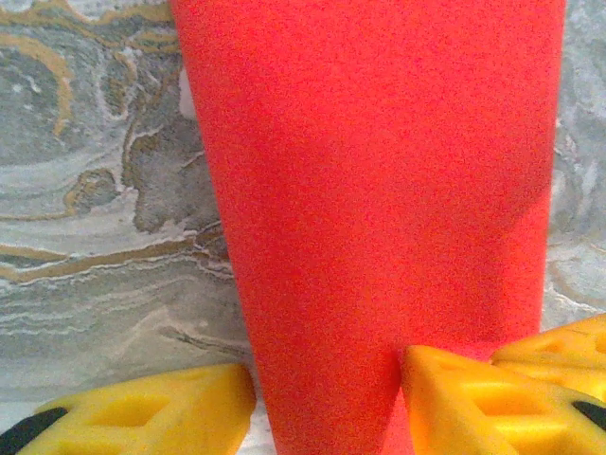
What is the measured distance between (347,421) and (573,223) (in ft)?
0.29

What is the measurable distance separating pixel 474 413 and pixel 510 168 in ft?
0.21

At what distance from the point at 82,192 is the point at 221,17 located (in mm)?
40

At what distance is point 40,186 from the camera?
65mm

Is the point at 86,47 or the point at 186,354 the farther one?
the point at 186,354

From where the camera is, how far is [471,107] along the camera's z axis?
8.6 centimetres

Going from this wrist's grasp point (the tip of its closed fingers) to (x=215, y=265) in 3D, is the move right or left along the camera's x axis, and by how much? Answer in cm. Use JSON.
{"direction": "left", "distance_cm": 2.1}

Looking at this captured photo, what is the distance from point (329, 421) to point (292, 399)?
12mm

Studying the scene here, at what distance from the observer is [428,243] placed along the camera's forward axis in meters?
0.09

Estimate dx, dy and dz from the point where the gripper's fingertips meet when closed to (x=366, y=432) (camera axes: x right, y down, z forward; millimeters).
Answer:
(15, 20, 7)

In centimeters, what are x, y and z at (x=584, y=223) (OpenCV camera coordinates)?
(8.5, -0.1, 11.3)

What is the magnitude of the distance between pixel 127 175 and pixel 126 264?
18mm

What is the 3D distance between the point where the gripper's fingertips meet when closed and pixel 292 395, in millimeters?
8

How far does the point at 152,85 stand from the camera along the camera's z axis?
0.07m

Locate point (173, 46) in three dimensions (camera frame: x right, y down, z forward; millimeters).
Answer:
(-24, -32, 66)

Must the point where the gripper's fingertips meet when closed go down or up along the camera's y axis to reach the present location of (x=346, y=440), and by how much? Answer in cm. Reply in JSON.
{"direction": "down", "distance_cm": 2.1}

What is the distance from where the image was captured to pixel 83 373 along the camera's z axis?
77mm

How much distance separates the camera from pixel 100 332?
75 mm

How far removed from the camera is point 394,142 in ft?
0.27

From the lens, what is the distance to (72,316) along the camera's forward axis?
2.86 inches

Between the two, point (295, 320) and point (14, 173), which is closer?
point (14, 173)

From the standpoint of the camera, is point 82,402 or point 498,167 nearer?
point 82,402

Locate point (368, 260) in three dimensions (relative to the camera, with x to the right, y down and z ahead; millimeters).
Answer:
(14, 7, 87)

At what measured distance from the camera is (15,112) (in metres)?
0.06

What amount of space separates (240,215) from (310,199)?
0.049ft
